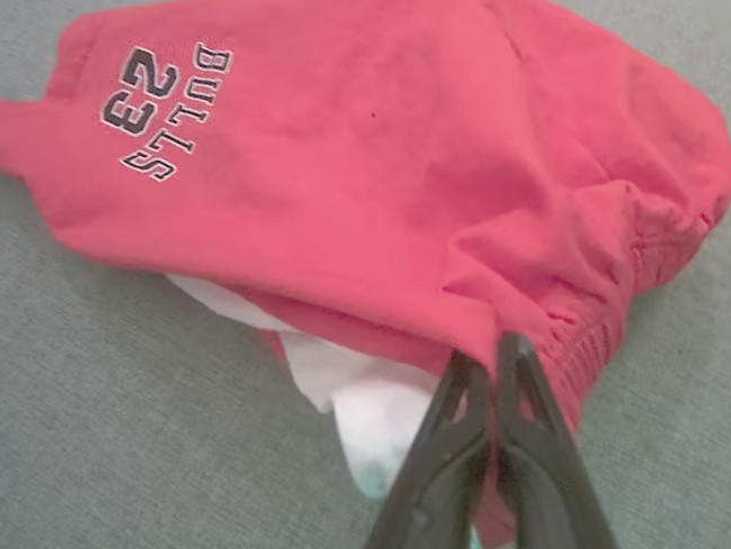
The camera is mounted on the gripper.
Question: The spot at pixel (62,255) is how far from the camera?
1. 65 centimetres
2. 40 centimetres
3. 15 centimetres
4. 25 centimetres
Answer: 4

Question: Judging by depth only, is the spot at pixel (339,529) nearer to the viewer than the spot at pixel (175,413)?
1. No
2. Yes
Answer: 2

Question: Camera-to-spot at pixel (164,199) range?
1. 22 centimetres
2. 8 centimetres
3. 5 centimetres
4. 13 centimetres
Answer: 1

Question: Camera distance of the spot at pixel (408,219)?
1. 4 centimetres
2. 2 centimetres
3. 16 centimetres
4. 8 centimetres
Answer: 3

